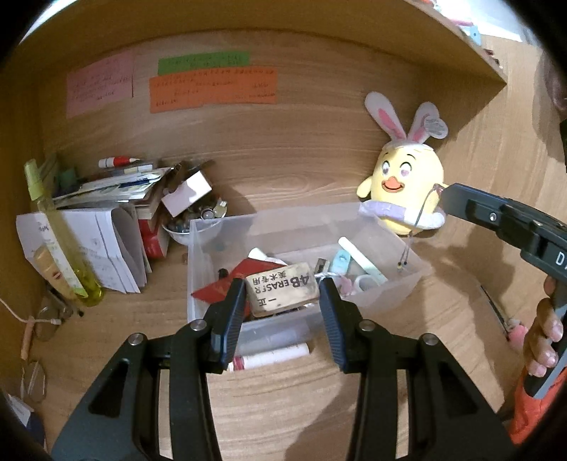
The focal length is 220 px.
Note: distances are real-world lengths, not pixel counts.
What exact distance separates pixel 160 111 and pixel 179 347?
1.124ft

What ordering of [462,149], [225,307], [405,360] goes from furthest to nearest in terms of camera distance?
1. [462,149]
2. [225,307]
3. [405,360]

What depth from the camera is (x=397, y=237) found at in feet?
0.857

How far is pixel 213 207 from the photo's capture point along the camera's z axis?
322 millimetres

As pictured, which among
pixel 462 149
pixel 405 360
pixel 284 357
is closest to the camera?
pixel 405 360

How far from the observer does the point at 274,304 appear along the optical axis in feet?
0.370

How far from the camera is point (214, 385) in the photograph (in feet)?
0.557

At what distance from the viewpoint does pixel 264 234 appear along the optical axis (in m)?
0.308

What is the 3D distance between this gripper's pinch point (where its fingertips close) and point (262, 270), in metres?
0.123

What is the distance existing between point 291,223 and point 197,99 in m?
0.245

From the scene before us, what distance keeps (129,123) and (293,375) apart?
41.7 cm

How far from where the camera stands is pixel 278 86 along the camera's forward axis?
0.299 meters

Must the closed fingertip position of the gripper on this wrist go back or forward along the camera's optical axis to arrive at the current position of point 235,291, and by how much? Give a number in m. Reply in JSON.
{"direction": "back", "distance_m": 0.027}

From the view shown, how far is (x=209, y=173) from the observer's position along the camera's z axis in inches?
13.84

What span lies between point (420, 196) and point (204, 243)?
1.141 feet

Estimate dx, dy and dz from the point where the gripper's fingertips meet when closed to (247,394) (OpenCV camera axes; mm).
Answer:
(-35, 125, 36)

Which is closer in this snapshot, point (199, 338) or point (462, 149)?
point (199, 338)

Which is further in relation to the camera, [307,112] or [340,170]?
[340,170]

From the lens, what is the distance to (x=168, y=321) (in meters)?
0.224

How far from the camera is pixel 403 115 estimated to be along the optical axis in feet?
1.230

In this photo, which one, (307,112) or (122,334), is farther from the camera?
(307,112)

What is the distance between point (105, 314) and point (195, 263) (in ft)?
0.570

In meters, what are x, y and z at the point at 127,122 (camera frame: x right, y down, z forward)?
(-0.253, -0.173, 0.253)

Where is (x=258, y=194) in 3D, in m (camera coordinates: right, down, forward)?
(-0.047, -0.065, 0.401)

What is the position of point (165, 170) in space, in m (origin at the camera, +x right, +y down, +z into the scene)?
(-0.163, -0.081, 0.261)

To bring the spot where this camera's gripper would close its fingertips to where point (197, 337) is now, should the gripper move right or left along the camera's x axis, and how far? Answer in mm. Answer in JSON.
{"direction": "left", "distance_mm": 32}

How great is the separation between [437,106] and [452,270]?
327 millimetres
